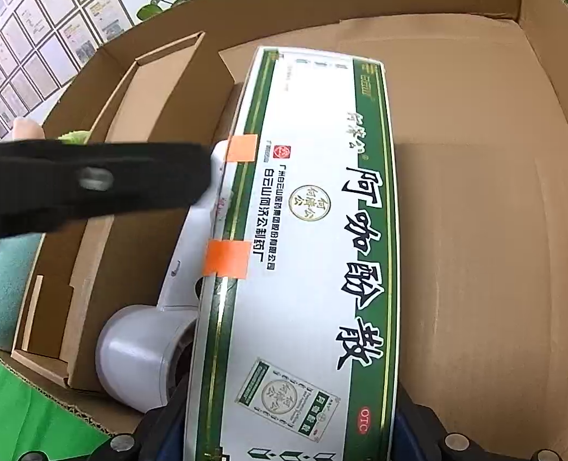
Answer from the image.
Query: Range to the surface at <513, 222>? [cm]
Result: 15.7 cm.
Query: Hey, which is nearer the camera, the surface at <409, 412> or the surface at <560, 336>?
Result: The surface at <409, 412>.
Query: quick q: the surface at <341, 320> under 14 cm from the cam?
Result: Yes.
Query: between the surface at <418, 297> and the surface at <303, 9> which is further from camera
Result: The surface at <303, 9>.
